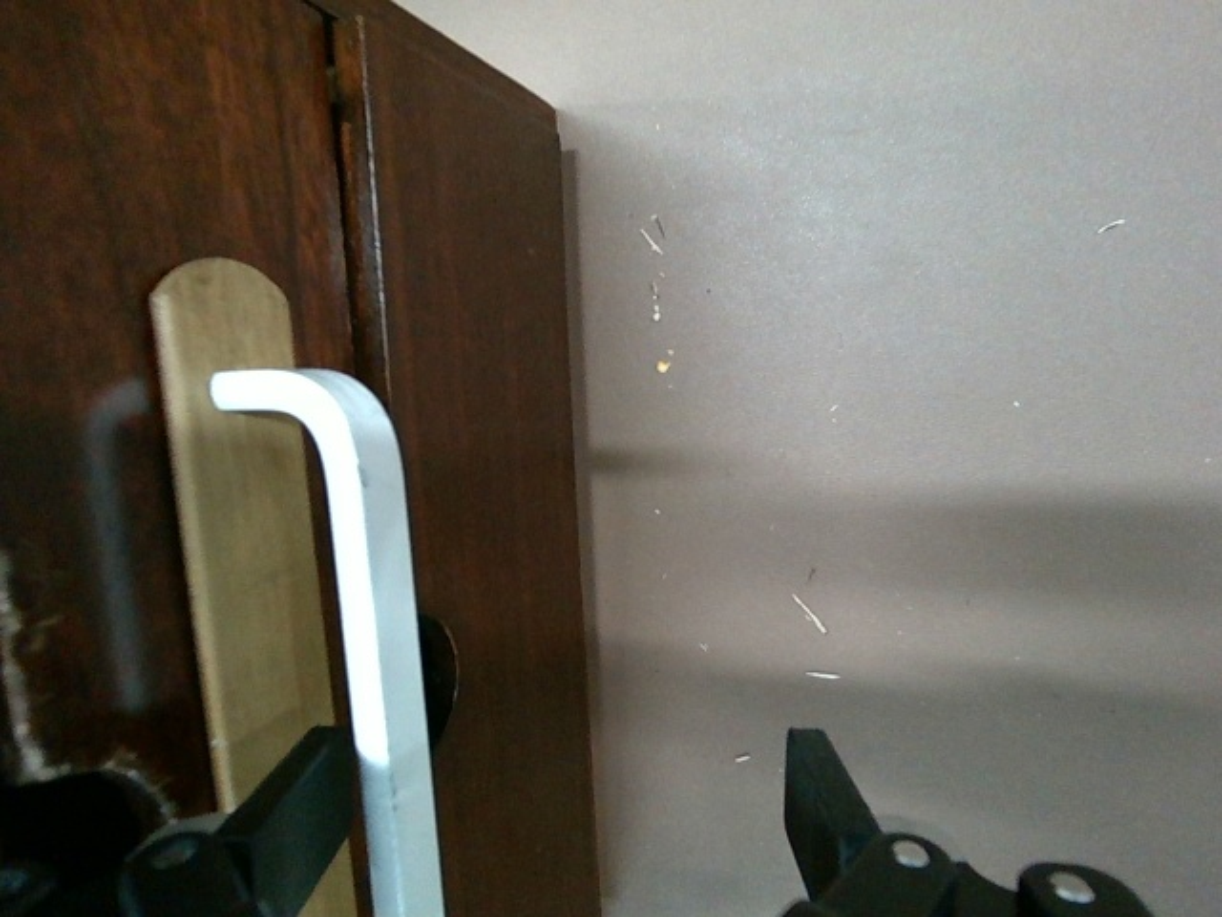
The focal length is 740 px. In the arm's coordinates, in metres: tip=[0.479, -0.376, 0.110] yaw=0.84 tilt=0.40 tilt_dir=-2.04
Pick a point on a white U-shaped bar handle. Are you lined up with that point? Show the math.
White U-shaped bar handle: pixel (350, 428)
Where the gripper would land: (710, 578)
Offset right in the image ≈ -0.023 m
Offset up in the image ≈ 0.075 m
Image right, in the arm's axes = (cos(yaw), sin(yaw)) = (cos(0.84), sin(0.84)) = (0.667, 0.745)
Image up, in the arm's axes = (-sin(yaw), cos(yaw)) = (-0.745, 0.667)
Move = offset right × image right + offset up × image up = -0.023 × (0.667, 0.745) + 0.075 × (-0.745, 0.667) = (-0.071, 0.033) m
Goal = tip + move = (0.479, -0.376) + (-0.071, 0.033) = (0.408, -0.343) m
Length of the move = √((-0.071)² + 0.033²) = 0.078 m
Lined up (within 0.02 m)? 0.078 ≥ 0.02, so no
